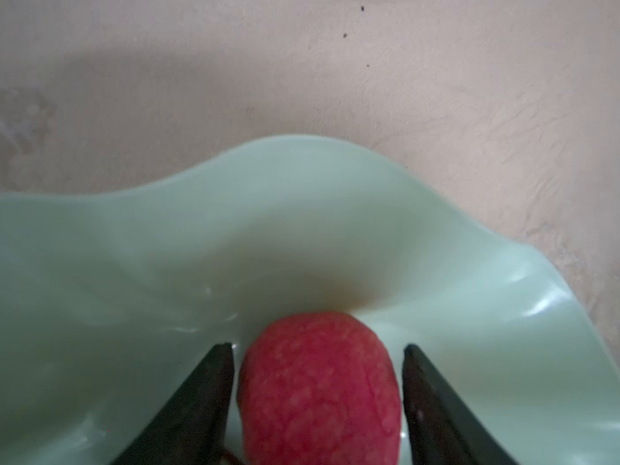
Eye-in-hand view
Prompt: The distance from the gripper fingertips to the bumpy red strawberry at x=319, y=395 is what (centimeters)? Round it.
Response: 2 cm

